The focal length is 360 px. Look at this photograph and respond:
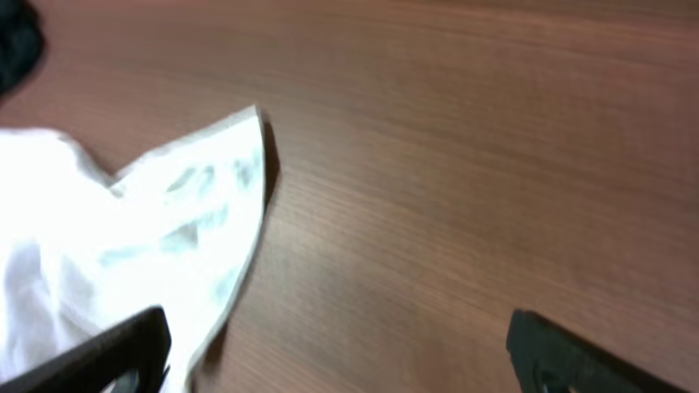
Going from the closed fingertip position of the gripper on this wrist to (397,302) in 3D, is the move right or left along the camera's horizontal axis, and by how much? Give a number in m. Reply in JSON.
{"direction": "right", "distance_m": 0.025}

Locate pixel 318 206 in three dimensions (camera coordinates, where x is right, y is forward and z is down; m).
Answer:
(-0.016, 0.204, 0.007)

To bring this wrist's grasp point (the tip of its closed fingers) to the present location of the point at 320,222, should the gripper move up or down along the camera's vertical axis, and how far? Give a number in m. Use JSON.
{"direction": "up", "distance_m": 0.020}

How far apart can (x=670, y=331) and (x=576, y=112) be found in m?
0.102

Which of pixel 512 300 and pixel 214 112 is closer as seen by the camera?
pixel 512 300

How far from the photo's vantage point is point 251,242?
211 millimetres

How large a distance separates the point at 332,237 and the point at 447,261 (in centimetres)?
6.2

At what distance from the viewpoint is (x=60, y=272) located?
25.4cm

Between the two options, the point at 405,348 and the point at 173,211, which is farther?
the point at 173,211

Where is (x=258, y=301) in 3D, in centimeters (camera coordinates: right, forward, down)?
(-4.9, 19.8, 5.9)

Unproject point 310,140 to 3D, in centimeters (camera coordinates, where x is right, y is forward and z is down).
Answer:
(-2.2, 21.9, -3.4)

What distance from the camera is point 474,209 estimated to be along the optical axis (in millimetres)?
176

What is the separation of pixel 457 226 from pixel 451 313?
0.042 metres

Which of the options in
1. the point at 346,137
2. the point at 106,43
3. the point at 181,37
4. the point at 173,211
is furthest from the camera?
the point at 106,43

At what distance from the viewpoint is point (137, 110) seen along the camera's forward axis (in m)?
0.283

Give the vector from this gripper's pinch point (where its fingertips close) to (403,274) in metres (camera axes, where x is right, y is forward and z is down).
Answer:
(0.029, 0.082, 0.005)

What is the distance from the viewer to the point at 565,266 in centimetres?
15.6

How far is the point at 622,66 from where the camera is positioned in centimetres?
17.4

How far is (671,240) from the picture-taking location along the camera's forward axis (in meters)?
0.146

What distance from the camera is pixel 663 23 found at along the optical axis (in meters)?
0.173

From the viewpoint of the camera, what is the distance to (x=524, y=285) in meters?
0.159

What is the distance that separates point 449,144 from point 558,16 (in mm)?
93

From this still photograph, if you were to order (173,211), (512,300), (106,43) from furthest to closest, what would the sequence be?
1. (106,43)
2. (173,211)
3. (512,300)

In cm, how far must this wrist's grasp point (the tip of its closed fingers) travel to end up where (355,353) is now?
8.9

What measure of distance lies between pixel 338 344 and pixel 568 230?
121mm

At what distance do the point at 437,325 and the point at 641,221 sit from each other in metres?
0.100

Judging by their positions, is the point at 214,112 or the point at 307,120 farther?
the point at 214,112
